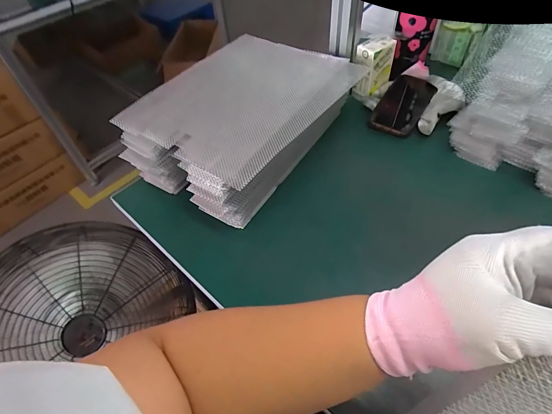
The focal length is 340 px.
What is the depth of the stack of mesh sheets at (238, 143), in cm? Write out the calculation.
Endpoints: (120, 156), (366, 69)
True size ~ 45.7 cm
Size in pixels = sqrt((366 - 120)**2 + (156 - 69)**2) = 261 px
Depth = focal length * true size / size in pixels = 340 * 45.7 / 261 = 59.5 cm
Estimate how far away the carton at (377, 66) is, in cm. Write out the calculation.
Endpoints: (377, 35), (365, 96)
True size ~ 12.1 cm
Size in pixels = sqrt((377 - 365)**2 + (96 - 35)**2) = 62 px
Depth = focal length * true size / size in pixels = 340 * 12.1 / 62 = 66.4 cm
